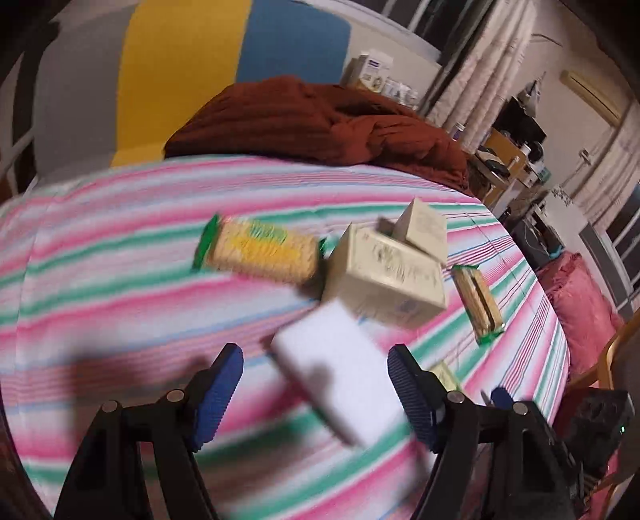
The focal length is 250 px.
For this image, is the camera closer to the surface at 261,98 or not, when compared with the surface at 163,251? no
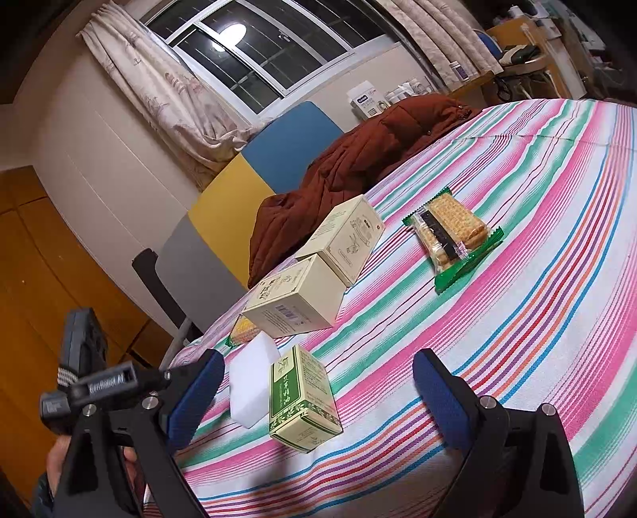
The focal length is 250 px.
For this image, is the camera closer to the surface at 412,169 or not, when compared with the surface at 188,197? yes
